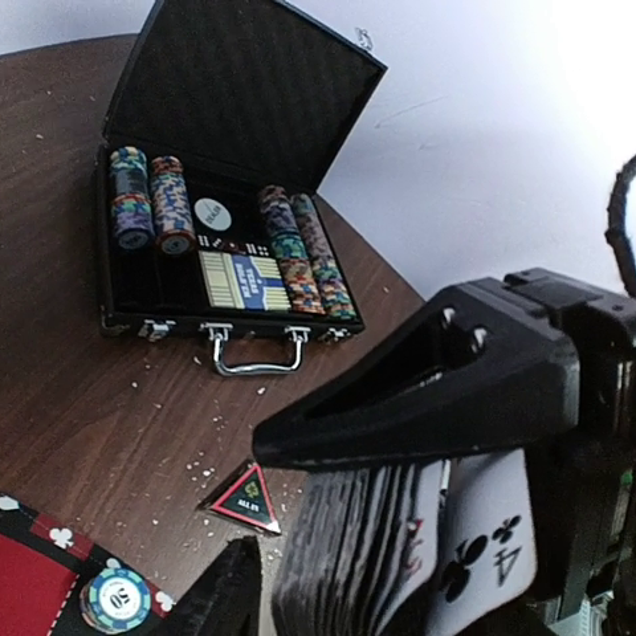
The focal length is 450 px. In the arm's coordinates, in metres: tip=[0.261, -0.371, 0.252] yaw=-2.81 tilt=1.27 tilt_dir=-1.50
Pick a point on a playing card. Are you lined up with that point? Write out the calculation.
Playing card: pixel (486, 557)
Going straight down, the gripper lands at: (352, 558)
Offset right in the image ≈ 0.003 m
Offset up in the image ≈ -0.007 m
Image right, in the arm's axes = (cos(yaw), sin(yaw)) = (cos(-2.81), sin(-2.81)) = (-0.946, -0.326)
Image up, in the arm's axes = (-sin(yaw), cos(yaw)) = (0.326, -0.946)
Move = offset right × image right + offset up × image up = 0.003 × (-0.946, -0.326) + (-0.007) × (0.326, -0.946) = (-0.005, 0.006) m
Target = tip + move = (0.261, -0.371) + (-0.005, 0.006) = (0.256, -0.365) m
Length of the move = √((-0.005)² + 0.006²) = 0.008 m
Lined up (within 0.02 m)? 0.008 < 0.02, so yes
